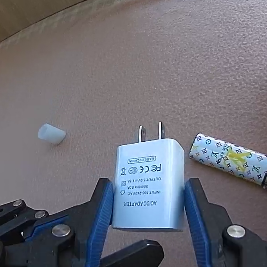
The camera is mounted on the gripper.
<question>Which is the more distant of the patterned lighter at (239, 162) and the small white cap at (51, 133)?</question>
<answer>small white cap</answer>
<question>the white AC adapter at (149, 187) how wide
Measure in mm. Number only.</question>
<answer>36</answer>
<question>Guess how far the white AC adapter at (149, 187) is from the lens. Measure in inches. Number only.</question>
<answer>4.5</answer>
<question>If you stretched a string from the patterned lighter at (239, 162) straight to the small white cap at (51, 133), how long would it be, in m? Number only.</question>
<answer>0.207</answer>
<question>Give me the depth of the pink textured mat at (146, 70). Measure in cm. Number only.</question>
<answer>26.3</answer>
